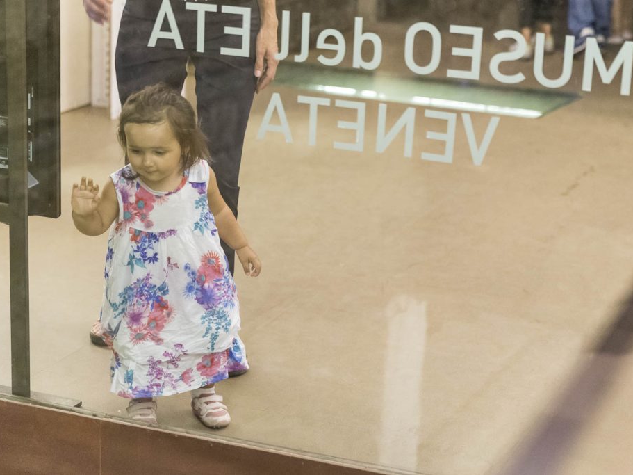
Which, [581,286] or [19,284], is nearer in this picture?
[581,286]

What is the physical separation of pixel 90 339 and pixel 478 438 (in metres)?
1.02

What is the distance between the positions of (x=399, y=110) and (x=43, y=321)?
4.19 feet

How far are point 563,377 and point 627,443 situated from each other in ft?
0.60

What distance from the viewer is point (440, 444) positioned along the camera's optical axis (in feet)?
14.8

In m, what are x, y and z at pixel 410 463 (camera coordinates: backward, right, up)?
(-4.53, 0.20, -0.49)

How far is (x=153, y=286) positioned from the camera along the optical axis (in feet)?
14.7

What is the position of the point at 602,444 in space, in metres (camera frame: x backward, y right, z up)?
(-4.27, 0.58, -0.42)

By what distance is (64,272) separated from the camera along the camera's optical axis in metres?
4.87

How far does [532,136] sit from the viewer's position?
12.9ft

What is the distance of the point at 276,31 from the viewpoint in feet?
13.5

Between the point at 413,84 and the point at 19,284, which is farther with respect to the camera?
the point at 19,284

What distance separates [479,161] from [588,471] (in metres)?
0.72

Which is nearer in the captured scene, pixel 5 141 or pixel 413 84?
pixel 413 84

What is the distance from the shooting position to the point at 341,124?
4192mm

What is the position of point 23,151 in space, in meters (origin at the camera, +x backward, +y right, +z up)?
(-4.67, -0.65, 0.19)

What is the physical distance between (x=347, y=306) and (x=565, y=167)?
0.78 metres

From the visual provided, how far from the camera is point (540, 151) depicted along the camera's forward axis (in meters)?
3.93

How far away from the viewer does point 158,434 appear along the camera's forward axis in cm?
469

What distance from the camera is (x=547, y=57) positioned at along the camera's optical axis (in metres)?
3.78

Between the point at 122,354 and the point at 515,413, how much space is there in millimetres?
884
